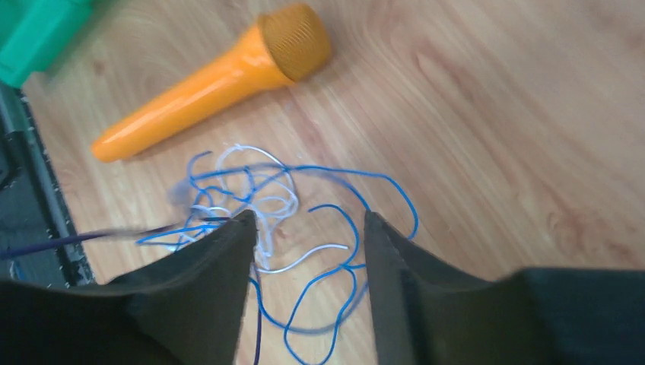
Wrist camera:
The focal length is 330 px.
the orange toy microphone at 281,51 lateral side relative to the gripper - Left.
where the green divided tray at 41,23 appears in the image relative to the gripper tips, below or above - Above.
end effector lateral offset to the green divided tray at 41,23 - 0.261 m left.
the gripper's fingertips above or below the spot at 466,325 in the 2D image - Above.
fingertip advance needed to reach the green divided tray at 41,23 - 0.231 m.
